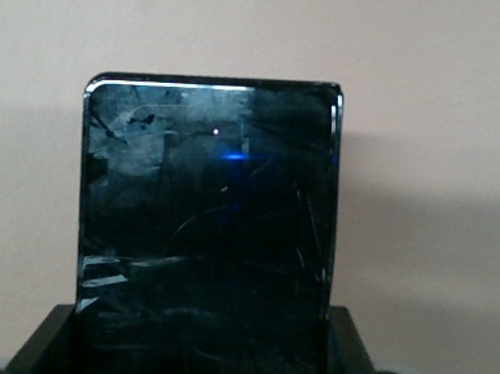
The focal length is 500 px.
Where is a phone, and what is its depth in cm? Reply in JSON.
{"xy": [210, 199], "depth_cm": 13.8}
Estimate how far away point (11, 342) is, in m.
0.236
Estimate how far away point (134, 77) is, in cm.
13.9
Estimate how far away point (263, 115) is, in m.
0.137
